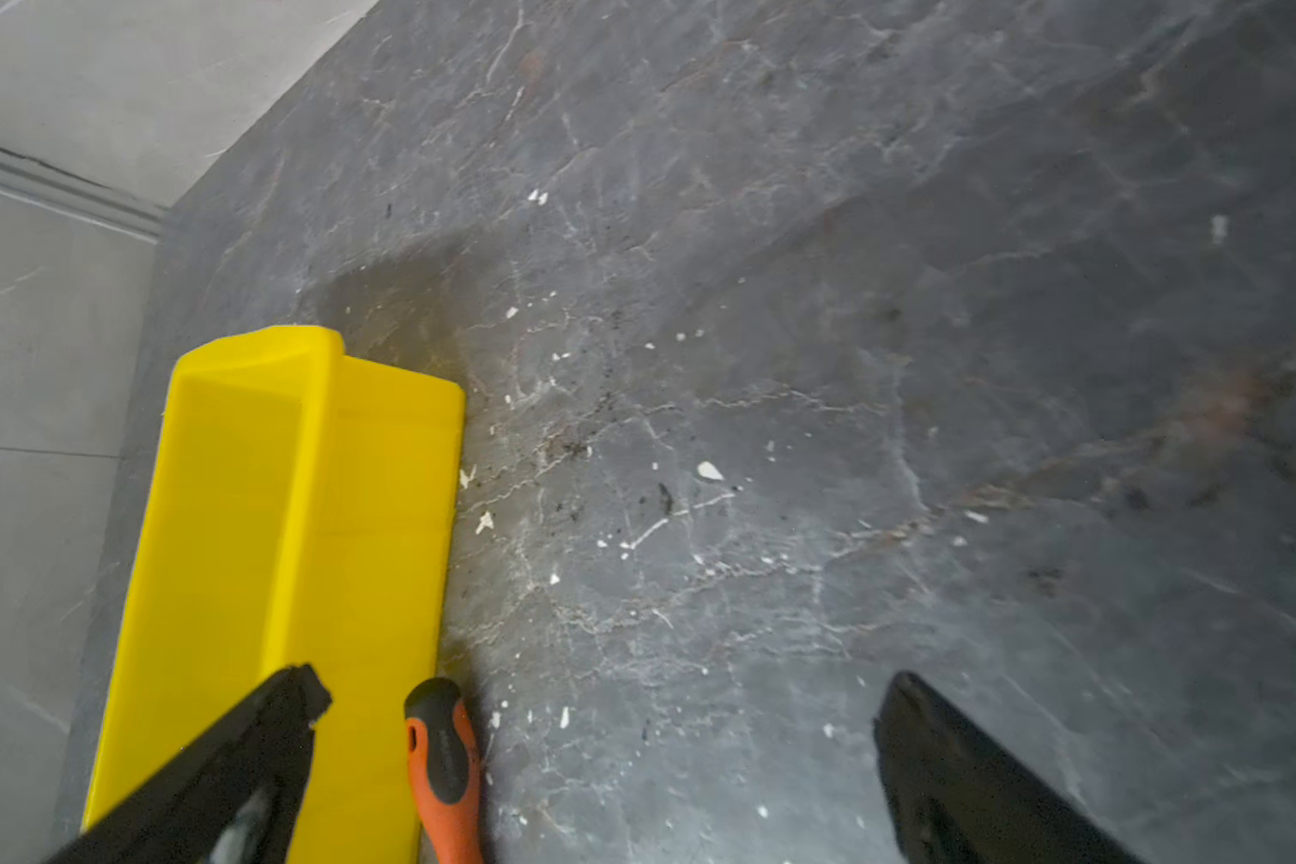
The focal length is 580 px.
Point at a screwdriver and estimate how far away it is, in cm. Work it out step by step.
Pixel: (445, 764)
Edges: (410, 782), (481, 777)
Span in the image = √((481 − 410)² + (782 − 777)²) = 71 px
Physical span ≈ 2.6 cm
Distance from the camera = focal length × physical span / span in the image = 580 × 2.6 / 71 = 21.2 cm
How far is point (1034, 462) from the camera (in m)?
0.143
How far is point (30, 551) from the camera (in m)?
0.633
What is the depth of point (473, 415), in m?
0.277
